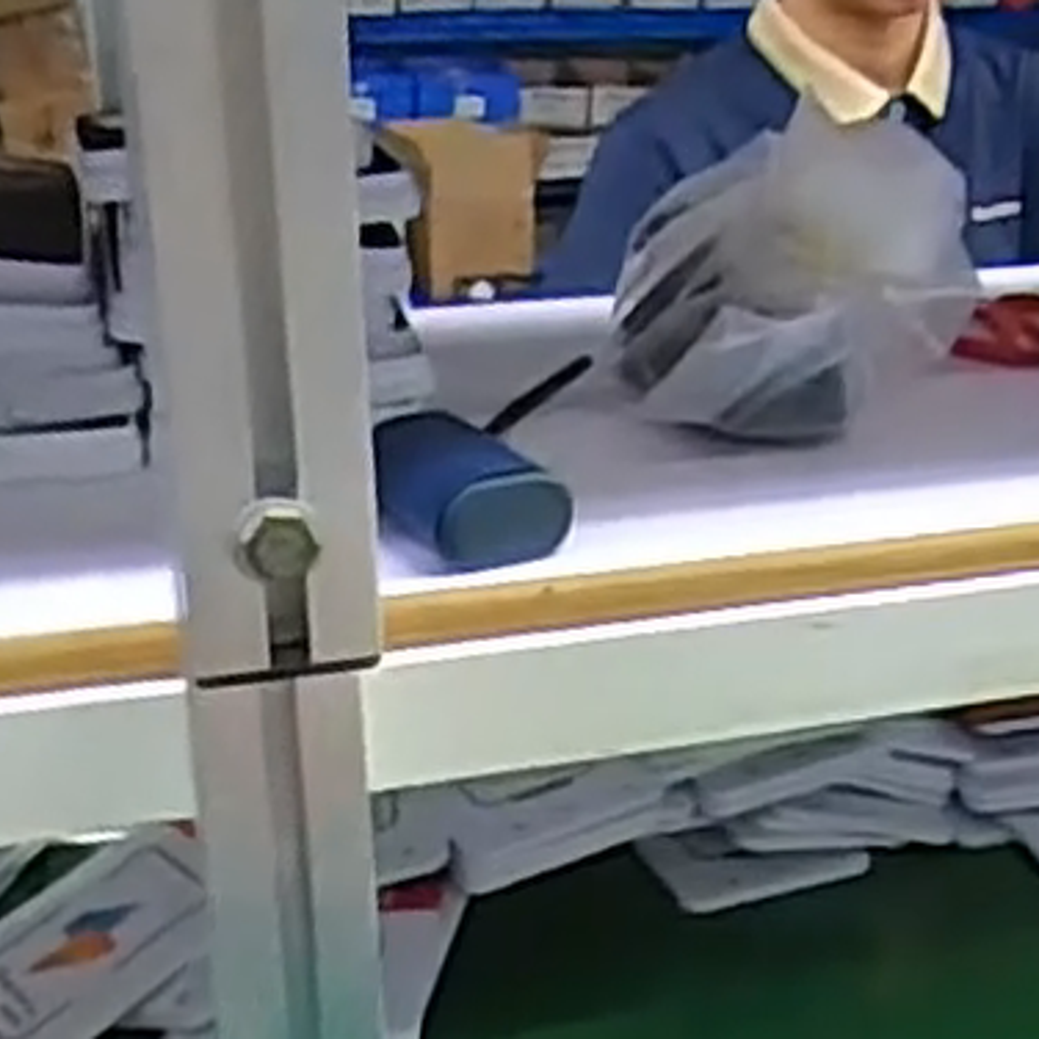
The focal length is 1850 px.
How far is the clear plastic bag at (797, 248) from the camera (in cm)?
61.0
